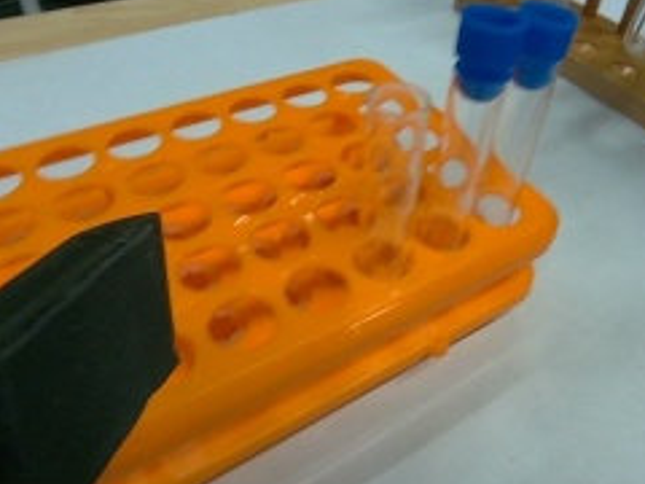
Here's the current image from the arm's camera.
Q1. How far off is the blue cap near (493, 28) from whoever took this picture? Answer in a sentence.
A1. The range from the camera to the blue cap near (493, 28) is 13.4 centimeters.

Q2. So how far away from us is the orange rack in this picture? Answer in a sentence.
A2. In camera coordinates, the orange rack has a depth of 15.4 centimeters.

Q3. What does the blue cap near (493, 28) measure across? Answer in a sentence.
A3. Edge to edge, the blue cap near (493, 28) spans 1.5 centimeters.

